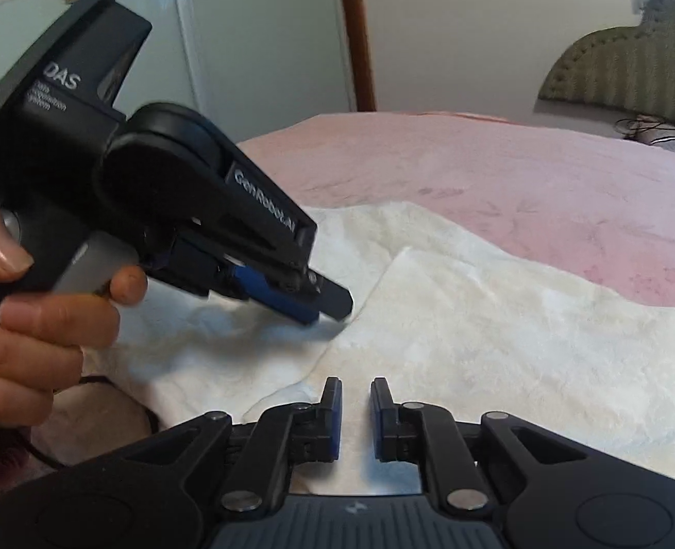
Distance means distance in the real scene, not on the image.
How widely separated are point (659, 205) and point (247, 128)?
1.18 meters

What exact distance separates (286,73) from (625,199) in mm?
1248

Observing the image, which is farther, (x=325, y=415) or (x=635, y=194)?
(x=635, y=194)

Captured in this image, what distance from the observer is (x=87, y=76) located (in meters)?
0.12

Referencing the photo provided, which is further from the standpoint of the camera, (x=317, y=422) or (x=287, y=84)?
(x=287, y=84)

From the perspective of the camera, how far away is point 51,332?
12.0 centimetres

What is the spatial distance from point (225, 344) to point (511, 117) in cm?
149.3

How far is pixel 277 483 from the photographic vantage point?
62 mm

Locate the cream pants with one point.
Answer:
(514, 323)

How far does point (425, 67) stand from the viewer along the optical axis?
1.43m

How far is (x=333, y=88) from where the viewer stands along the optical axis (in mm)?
1511

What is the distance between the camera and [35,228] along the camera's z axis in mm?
121

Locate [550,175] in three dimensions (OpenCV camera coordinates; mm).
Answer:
(266, -130, 425)

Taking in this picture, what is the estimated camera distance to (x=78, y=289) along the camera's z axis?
138 mm

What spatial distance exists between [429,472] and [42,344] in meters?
0.15

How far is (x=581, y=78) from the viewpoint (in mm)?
1035

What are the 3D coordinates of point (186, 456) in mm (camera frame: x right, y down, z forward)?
(-31, 36, 68)
